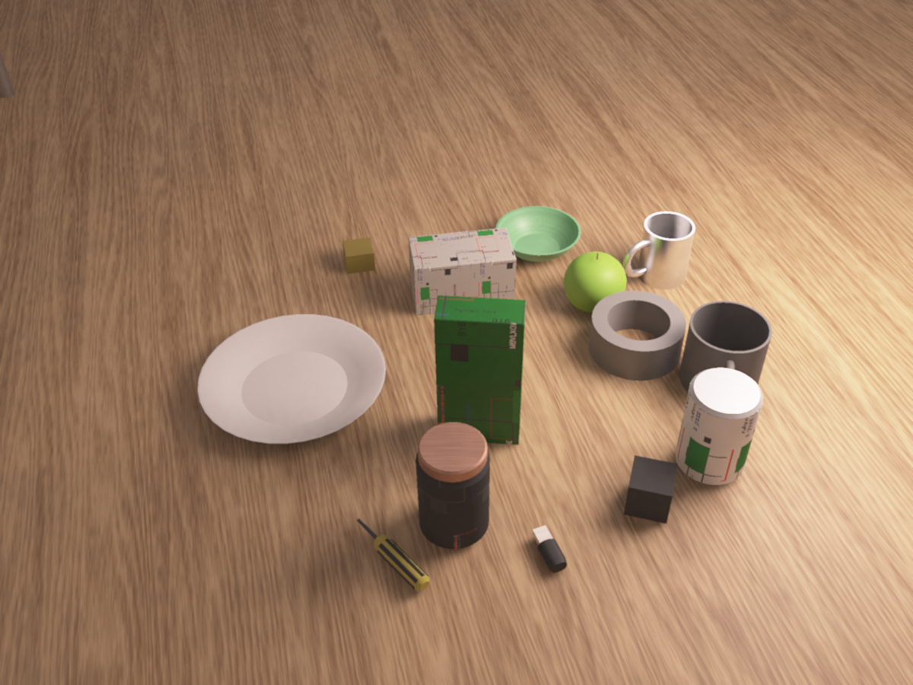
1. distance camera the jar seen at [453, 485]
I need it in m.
0.893 m.
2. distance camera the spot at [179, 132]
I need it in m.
1.602 m.
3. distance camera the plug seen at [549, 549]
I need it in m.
0.940 m.
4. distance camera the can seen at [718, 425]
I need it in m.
0.956 m.
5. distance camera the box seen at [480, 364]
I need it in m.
0.989 m.
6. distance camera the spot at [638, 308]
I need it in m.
1.188 m.
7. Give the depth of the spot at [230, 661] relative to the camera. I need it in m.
0.873 m.
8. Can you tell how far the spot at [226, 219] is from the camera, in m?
1.406 m.
